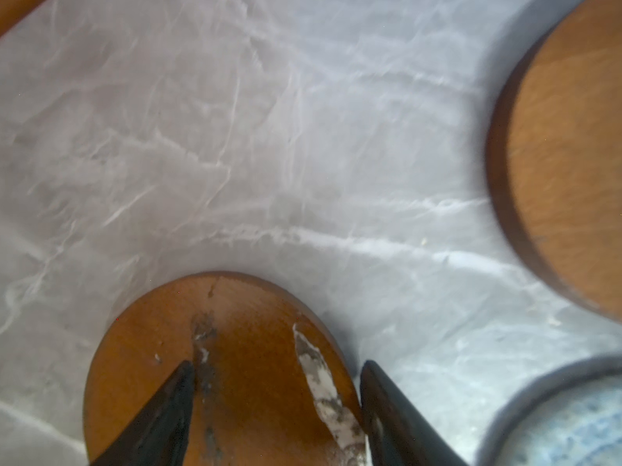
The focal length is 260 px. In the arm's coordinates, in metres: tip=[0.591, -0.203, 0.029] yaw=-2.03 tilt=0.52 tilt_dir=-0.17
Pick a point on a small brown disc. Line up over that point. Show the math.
Small brown disc: pixel (221, 354)
Where the gripper would land: (276, 379)
Error right in the picture ≈ -0.018 m
Error up in the picture ≈ 0.009 m
Picture right, in the arm's axes = (cos(yaw), sin(yaw)) = (cos(-2.03), sin(-2.03)) = (-0.443, -0.896)
Picture up, in the arm's axes = (-sin(yaw), cos(yaw)) = (0.896, -0.443)
Move = error right × picture right + error up × picture up = -0.018 × (-0.443, -0.896) + 0.009 × (0.896, -0.443) = (0.016, 0.012) m
Target = tip + move = (0.591, -0.203) + (0.016, 0.012) = (0.607, -0.191) m
Length of the move = √(0.016² + 0.012²) = 0.02000 m
Lined up before the move (within 0.02 m)? 0.02000 ≥ 0.02, so no
